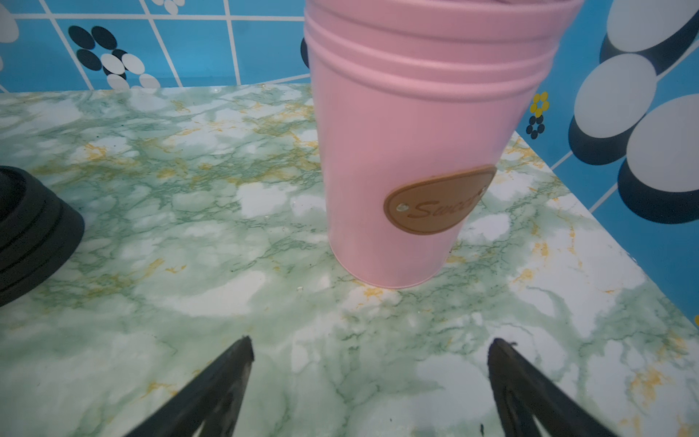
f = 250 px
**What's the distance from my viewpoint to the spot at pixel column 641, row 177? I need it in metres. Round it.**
It's roughly 0.24 metres from the lens.

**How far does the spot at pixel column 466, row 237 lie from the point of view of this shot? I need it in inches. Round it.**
The spot at pixel column 466, row 237 sits about 8 inches away.

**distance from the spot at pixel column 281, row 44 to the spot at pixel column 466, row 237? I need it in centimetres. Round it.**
About 36 centimetres apart.

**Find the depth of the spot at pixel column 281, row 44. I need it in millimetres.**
About 360 millimetres.

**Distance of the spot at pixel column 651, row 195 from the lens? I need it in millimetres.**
It's 238 millimetres away.

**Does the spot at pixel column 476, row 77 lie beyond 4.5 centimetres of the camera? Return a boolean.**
True

